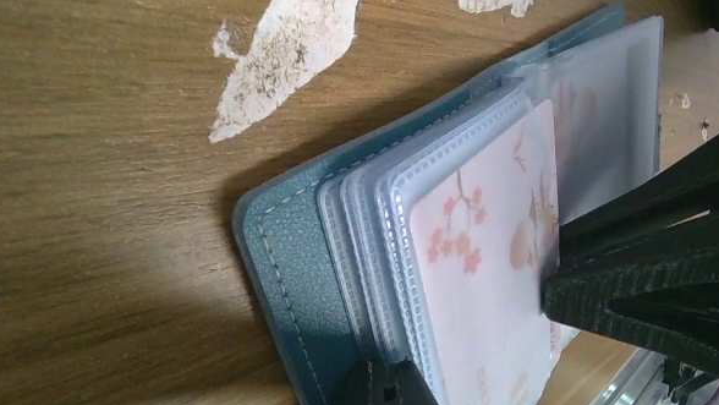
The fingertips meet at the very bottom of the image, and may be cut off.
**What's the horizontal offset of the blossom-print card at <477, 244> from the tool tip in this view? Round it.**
0.02 m right.

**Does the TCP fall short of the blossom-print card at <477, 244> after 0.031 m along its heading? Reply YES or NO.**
NO.

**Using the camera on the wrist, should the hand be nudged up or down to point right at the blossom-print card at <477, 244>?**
Up.

